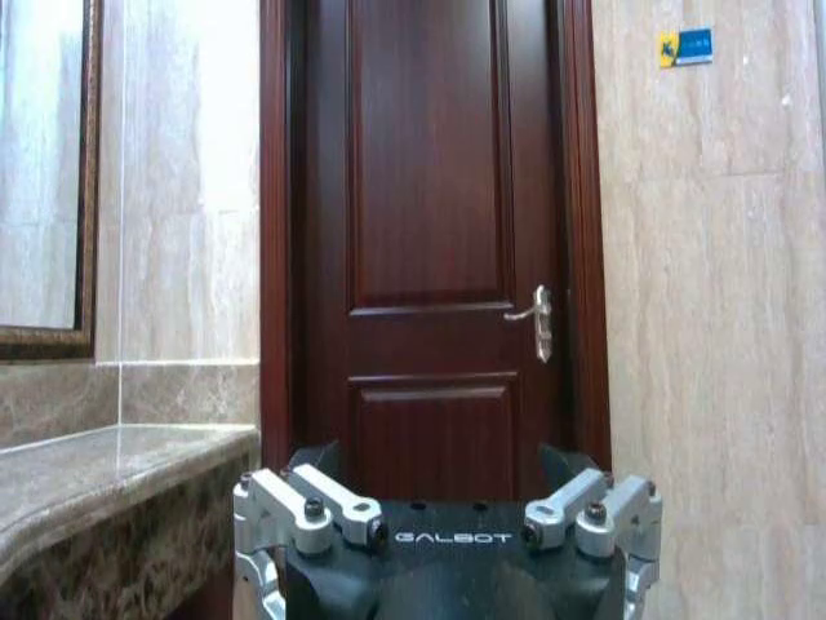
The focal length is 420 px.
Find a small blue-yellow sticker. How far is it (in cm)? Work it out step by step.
Pixel: (680, 48)
Edges: (659, 50), (712, 46)
Size in the image = √((712 − 659)² + (50 − 46)²) = 53 px
Physical size ≈ 12.2 cm
Depth = focal length × physical size ÷ size in the image = 420 × 12.2 ÷ 53 = 96.7 cm
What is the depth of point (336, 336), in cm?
111.2
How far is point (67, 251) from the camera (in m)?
0.946
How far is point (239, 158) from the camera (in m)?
1.079
